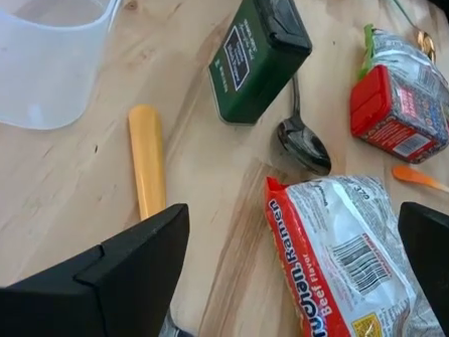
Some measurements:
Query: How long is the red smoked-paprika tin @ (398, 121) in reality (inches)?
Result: 4.0
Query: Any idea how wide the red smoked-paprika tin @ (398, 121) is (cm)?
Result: 7.0
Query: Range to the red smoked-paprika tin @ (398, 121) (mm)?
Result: 286
